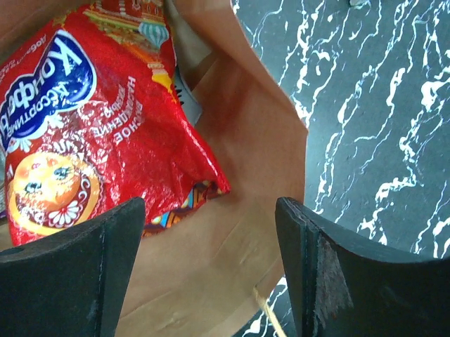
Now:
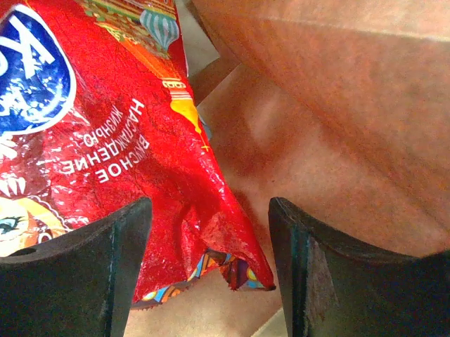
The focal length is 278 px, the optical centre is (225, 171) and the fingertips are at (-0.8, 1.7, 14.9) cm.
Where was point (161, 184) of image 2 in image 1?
[156, 137]
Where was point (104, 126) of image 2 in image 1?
[116, 101]
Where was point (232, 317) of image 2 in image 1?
[215, 233]
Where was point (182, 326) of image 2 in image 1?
[182, 244]
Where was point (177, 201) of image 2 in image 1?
[167, 147]
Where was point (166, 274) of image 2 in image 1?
[166, 202]
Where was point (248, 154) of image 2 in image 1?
[223, 114]
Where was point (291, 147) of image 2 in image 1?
[245, 102]
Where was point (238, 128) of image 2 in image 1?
[217, 99]
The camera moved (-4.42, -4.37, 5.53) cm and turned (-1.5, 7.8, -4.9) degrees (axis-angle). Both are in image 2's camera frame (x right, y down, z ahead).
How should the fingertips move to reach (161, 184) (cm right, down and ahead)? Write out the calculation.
In image 1: (156, 137)
Lens distortion: small
Without the rotation = (156, 137) rotated by (1.5, -7.8, 4.9) degrees = (118, 120)
Shift in y = 120 - 184 = -64 px
Pixels from centre = 120 - 171 = -51 px
Depth = (focal length * move down - pixels from centre * move ahead) / shift = (278 * (-4.37) - (-51) * 5.53) / (-64) = (-1214.86 - (-282.03)) / (-64) = -932.83 / (-64) = 14.6 cm
Right of the camera = (x - centre x) * depth / focal length = (161 - 225) * 14.6 / 278 = -3.4 cm
Down from the camera = (y - centre y) * depth / focal length = (184 - 171) * 14.6 / 278 = 0.7 cm
Offset = (right, down, depth) - fingertips = (-3.4, 0.7, 14.6) - (-0.8, 1.7, 14.9) = (-2.6, -1.0, -0.3) cm
Between the fingers? maybe
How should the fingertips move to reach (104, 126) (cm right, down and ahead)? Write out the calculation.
In image 1: (116, 101)
Lens distortion: small
Without the rotation = (116, 101) rotated by (1.5, -7.8, 4.9) degrees = (76, 77)
Shift in y = 77 - 126 = -49 px
Pixels from centre = 77 - 171 = -94 px
Depth = (focal length * move down - pixels from centre * move ahead) / shift = (278 * (-4.37) - (-94) * 5.53) / (-49) = (-1214.86 - (-519.82)) / (-49) = -695.04 / (-49) = 14.2 cm
Right of the camera = (x - centre x) * depth / focal length = (104 - 225) * 14.2 / 278 = -6.2 cm
Down from the camera = (y - centre y) * depth / focal length = (126 - 171) * 14.2 / 278 = -2.3 cm
Offset = (right, down, depth) - fingertips = (-6.2, -2.3, 14.2) - (-0.8, 1.7, 14.9) = (-5.4, -4.0, -0.7) cm
Between the fingers? no
